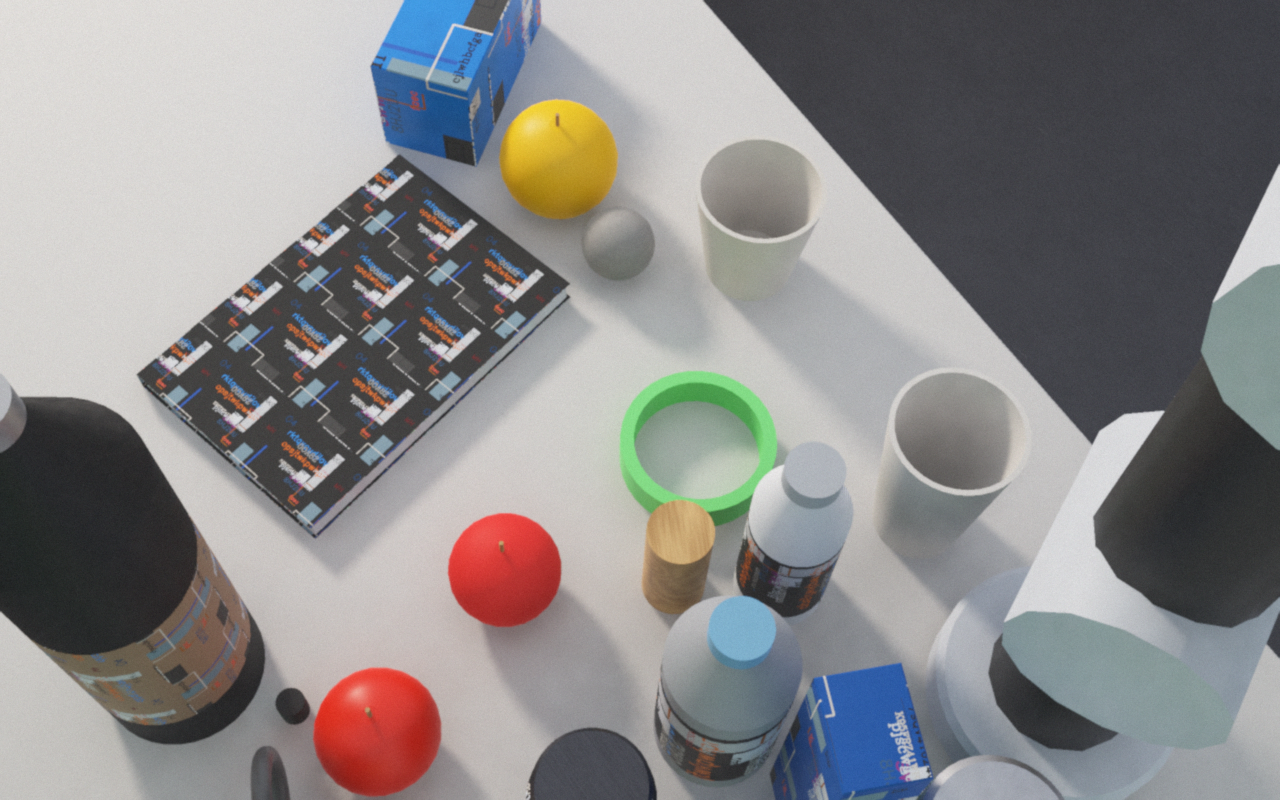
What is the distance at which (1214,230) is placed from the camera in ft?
5.77

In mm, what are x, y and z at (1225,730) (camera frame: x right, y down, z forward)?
(241, 136, 592)

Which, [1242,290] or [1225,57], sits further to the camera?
[1225,57]

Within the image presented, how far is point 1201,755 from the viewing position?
0.79m

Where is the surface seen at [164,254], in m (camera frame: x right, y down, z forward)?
(-0.303, -0.093, 0.916)

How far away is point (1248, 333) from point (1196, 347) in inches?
53.85

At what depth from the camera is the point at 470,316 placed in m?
0.88

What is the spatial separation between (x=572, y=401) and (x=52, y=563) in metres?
0.37

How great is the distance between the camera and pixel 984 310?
5.563 ft

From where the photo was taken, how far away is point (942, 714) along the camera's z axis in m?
0.76

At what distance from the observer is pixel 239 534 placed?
829 mm

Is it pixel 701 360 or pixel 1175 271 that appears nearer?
pixel 701 360

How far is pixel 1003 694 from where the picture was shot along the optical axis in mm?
746

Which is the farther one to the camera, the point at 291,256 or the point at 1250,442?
the point at 291,256

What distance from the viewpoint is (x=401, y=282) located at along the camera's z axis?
0.89 meters

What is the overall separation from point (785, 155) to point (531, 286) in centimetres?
17.5

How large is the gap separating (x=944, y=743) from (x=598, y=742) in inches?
8.81

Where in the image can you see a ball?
[618, 243]
